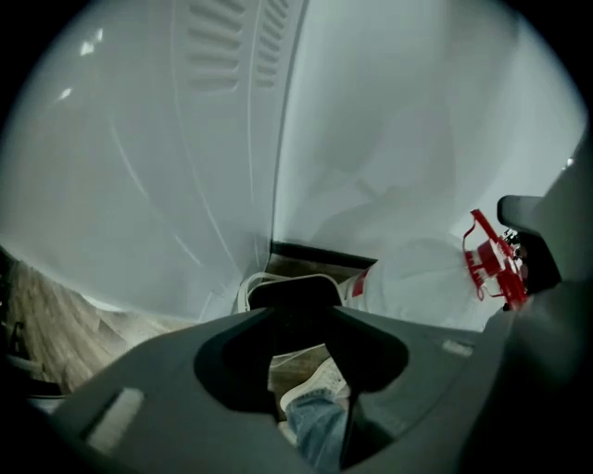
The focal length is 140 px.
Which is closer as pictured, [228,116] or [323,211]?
[228,116]

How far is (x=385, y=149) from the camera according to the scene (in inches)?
8.61

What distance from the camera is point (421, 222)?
35.7 cm

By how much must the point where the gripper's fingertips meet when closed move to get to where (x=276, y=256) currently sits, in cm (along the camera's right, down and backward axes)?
(-10.3, 3.2, -46.5)

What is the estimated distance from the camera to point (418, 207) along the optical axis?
31.7 centimetres

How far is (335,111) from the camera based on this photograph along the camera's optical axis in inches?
7.08

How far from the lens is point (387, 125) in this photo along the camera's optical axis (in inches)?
7.14

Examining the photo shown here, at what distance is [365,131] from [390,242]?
39.2cm

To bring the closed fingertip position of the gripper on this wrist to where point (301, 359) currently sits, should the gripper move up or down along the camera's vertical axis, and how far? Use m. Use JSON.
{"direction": "down", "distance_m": 0.360}

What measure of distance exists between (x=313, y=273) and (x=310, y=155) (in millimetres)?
480

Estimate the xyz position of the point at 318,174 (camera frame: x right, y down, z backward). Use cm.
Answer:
(4.1, -13.4, -28.4)

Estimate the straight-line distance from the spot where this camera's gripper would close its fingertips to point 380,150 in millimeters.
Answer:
289

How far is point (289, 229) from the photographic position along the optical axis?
44.3 cm

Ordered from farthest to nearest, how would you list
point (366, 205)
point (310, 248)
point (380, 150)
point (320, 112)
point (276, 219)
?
point (310, 248) > point (276, 219) > point (366, 205) > point (380, 150) > point (320, 112)

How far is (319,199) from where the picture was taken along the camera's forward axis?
0.339 meters

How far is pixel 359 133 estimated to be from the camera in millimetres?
205

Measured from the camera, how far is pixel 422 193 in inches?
10.88

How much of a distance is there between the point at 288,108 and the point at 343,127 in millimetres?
98

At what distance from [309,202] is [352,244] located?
25.1 centimetres

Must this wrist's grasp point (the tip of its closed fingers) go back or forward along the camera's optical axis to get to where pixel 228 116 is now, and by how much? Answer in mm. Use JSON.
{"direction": "back", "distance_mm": 37}

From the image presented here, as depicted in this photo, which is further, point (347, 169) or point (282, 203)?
point (282, 203)

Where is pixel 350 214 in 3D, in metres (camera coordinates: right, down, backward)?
(0.142, -0.062, -0.371)

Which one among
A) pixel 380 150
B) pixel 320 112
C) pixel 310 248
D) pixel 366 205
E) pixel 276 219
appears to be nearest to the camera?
pixel 320 112

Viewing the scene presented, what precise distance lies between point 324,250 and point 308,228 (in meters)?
0.148

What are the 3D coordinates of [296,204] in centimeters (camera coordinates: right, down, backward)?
(-0.6, -8.5, -35.7)

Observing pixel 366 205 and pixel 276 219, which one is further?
pixel 276 219

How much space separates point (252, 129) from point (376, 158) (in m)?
0.241
